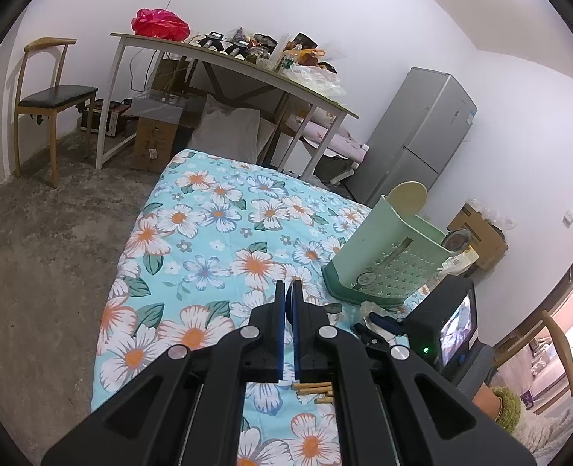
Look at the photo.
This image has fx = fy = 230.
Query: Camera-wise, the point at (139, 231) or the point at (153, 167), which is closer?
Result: The point at (139, 231).
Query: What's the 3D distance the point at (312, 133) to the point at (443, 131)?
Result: 1.27 metres.
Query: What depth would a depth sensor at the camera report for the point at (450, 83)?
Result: 1.33 metres.
